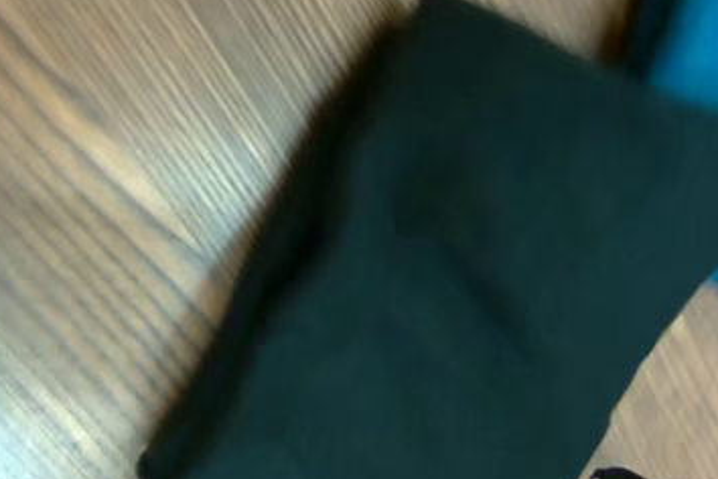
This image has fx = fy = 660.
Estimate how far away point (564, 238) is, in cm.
21.9
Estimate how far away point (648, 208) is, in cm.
21.7
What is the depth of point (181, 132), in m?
0.240
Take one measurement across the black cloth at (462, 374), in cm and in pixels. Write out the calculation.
True size: about 14.4 cm
Opposite edges: (258, 239), (586, 456)
Size in pixels = sqrt((586 - 258)^2 + (456 - 239)^2) = 393 px
